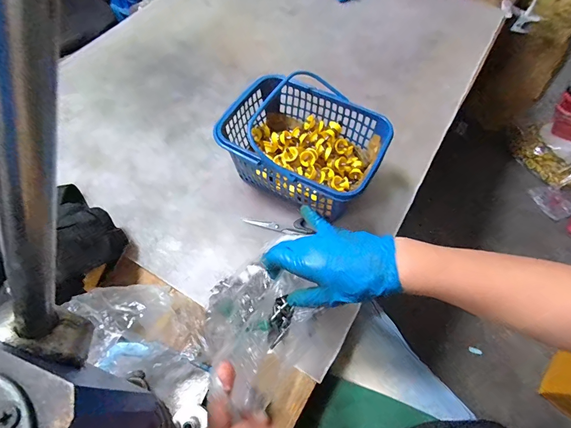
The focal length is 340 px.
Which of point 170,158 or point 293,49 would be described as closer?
point 170,158

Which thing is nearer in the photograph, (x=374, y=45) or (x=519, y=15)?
(x=374, y=45)

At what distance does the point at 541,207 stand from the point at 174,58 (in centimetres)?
133.5

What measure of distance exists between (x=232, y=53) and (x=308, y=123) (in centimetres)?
31.1

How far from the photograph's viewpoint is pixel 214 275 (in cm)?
50.2

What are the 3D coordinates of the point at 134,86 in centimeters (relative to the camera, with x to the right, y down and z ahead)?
(-31.2, -26.3, 70.1)

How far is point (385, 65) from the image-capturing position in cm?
76.4

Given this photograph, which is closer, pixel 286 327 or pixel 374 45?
pixel 286 327

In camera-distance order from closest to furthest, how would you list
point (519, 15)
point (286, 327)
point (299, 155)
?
point (286, 327)
point (299, 155)
point (519, 15)

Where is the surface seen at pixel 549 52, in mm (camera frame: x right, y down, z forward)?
(883, -541, 1134)

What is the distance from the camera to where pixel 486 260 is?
1.022 feet

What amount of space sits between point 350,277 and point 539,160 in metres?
1.388

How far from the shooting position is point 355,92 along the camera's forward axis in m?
0.715

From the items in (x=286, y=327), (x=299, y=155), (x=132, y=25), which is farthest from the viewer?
(x=132, y=25)

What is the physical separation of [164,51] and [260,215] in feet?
1.566

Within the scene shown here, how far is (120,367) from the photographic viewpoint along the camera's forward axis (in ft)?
1.218

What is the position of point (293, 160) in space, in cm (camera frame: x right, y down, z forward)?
(1.3, -8.4, 53.6)

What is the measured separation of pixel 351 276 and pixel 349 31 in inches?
26.66

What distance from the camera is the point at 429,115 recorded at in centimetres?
68.8

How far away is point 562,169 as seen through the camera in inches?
50.28

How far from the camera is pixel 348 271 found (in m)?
0.323

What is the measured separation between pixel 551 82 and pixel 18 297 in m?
1.573

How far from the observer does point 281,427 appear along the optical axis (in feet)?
1.359
